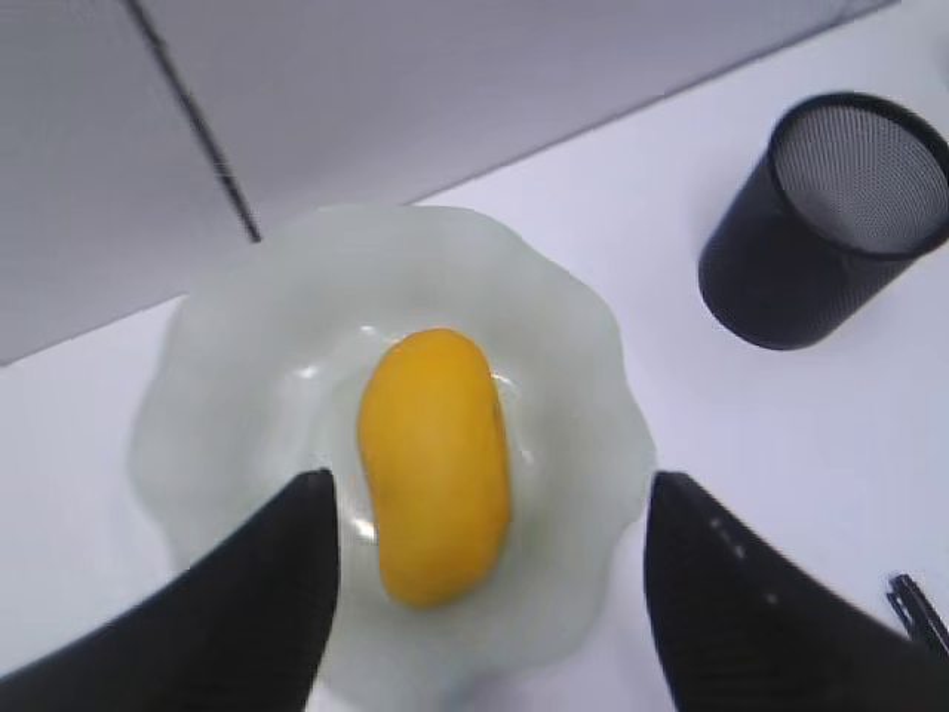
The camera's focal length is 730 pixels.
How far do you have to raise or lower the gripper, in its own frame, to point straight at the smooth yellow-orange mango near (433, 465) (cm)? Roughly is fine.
down 8 cm
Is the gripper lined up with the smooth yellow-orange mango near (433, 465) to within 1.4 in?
no
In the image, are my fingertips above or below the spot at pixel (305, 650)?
above
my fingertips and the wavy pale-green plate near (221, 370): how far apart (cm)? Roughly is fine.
roughly 23 cm
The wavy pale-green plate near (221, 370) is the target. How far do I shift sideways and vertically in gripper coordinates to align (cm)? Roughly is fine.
left 12 cm and down 6 cm
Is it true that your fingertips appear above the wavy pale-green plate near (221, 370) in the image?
no
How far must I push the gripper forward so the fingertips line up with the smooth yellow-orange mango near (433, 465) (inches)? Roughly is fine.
roughly 6 in
